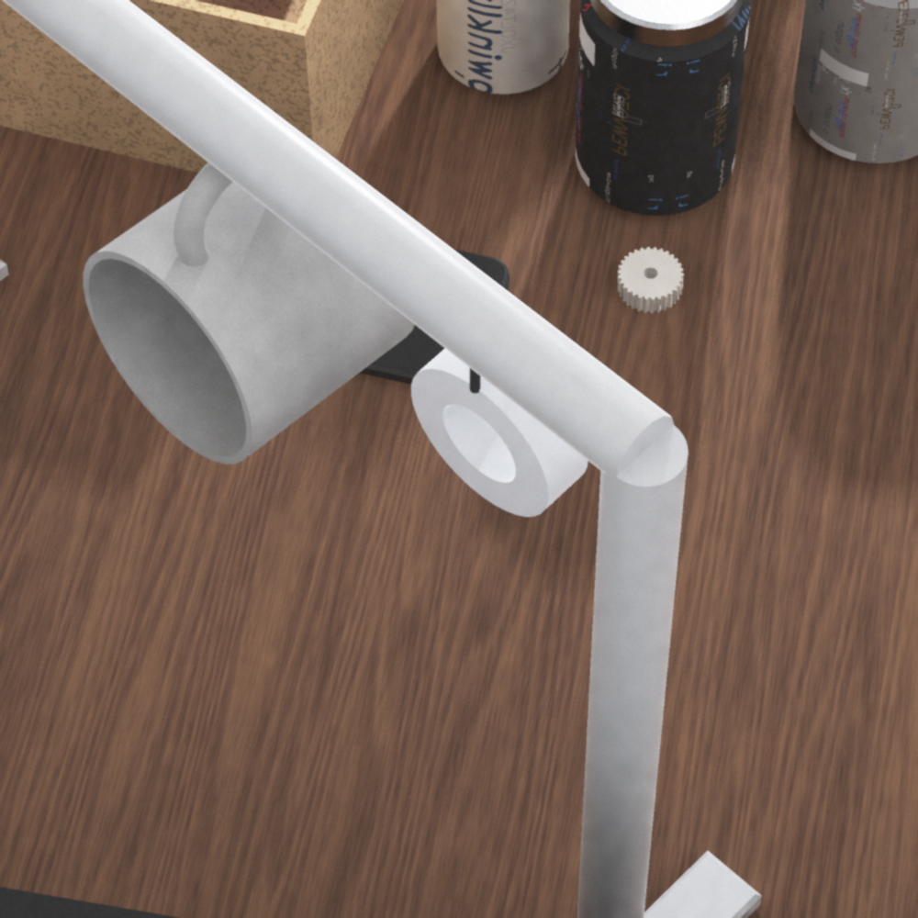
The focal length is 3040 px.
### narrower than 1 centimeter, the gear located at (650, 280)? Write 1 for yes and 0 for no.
0

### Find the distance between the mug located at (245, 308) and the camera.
Around 100.0 centimeters

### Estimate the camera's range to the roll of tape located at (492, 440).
Around 100.1 centimeters

